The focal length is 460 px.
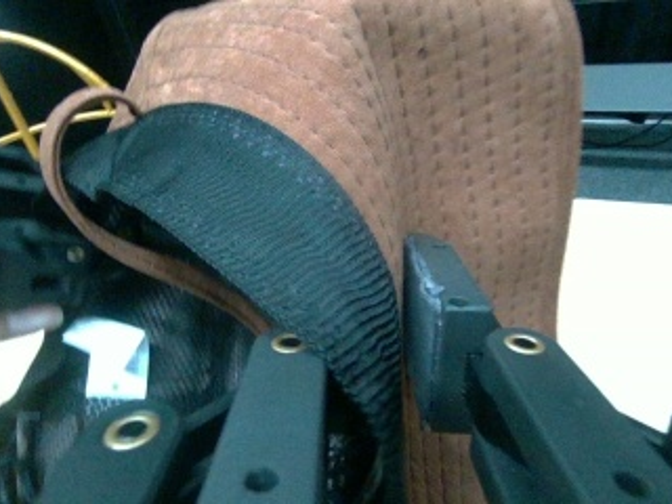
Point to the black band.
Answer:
(250, 200)

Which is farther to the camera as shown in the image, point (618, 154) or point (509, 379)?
point (618, 154)

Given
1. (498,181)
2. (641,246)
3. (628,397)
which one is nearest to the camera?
(498,181)

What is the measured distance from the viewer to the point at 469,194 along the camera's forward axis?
13.1 centimetres

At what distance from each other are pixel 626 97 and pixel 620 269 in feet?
4.578

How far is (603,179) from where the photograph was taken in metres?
1.609

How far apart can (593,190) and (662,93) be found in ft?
1.142

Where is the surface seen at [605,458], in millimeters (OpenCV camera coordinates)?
(29, 22, 49)

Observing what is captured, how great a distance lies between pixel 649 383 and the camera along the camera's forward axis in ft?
0.989

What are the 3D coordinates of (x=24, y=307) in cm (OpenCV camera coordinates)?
(-10.1, 1.8, 14.7)

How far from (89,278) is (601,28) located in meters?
2.046

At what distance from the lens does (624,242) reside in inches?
16.43

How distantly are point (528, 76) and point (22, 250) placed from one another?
158mm

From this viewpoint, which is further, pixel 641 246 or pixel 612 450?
pixel 641 246

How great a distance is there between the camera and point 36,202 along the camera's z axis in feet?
0.570

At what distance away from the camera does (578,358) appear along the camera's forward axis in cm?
32.5

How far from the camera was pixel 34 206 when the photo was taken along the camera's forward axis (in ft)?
0.571

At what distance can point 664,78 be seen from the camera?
4.593 feet
